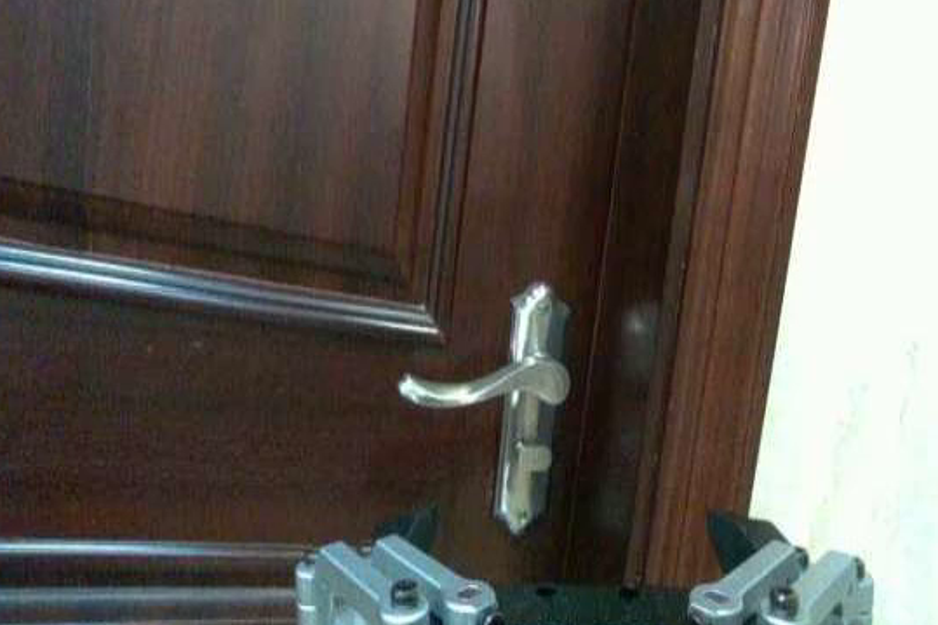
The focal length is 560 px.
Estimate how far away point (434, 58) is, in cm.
38.8
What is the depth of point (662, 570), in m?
0.359
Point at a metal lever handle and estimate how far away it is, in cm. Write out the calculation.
Pixel: (535, 375)
Endpoints: (399, 385), (567, 379)
Span in the image = sqrt((567 - 399)^2 + (385 - 379)^2) = 168 px
Actual span: about 11.4 cm
Depth = focal length * actual span / span in the image = 560 * 11.4 / 168 = 38.0 cm
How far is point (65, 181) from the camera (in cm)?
33.0
